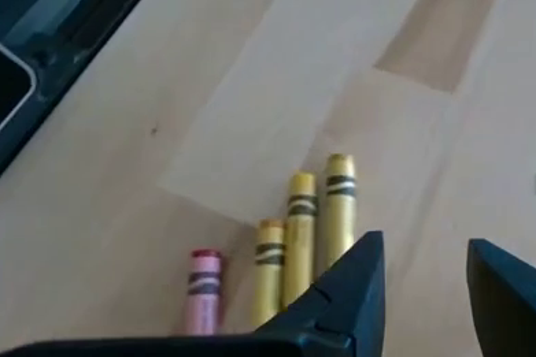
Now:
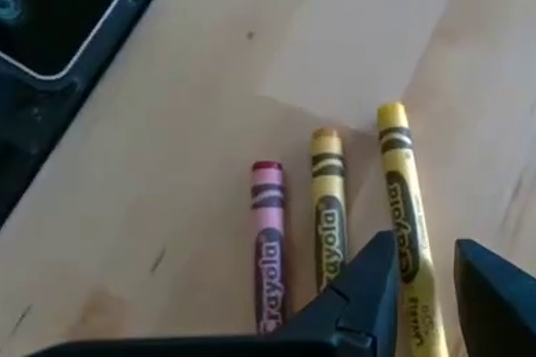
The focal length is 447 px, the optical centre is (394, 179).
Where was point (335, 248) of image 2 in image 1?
hidden
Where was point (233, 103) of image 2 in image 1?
[133, 195]
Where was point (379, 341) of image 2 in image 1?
on the gripper
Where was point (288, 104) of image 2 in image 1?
[184, 197]
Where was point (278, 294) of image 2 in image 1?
out of view
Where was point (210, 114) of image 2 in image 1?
[109, 205]
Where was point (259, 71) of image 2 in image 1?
[160, 165]
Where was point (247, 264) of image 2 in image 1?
hidden
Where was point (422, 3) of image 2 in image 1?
[314, 104]
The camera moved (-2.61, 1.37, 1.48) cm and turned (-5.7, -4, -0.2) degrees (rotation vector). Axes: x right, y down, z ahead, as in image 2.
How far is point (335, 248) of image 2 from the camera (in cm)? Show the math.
Same point in image 1: hidden, so can't triangulate
Depth by eye ~ 11.3 cm
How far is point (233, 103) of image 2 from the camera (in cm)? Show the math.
Same point in image 1: (133, 195)
Lens distortion: small
With the camera's turn undone = (133, 195) rotated by (5.7, 4, 0.2) degrees = (173, 150)
Disparity in x = 173 - 233 = -60 px
Pixels from centre = 173 - 394 = -221 px
Depth = (focal length * move right - pixels from centre * move ahead) / disparity = (447 * (-2.61) - (-221) * 1.48) / (-60) = (-1166.67 - (-327.08)) / (-60) = -839.59 / (-60) = 14.0 cm
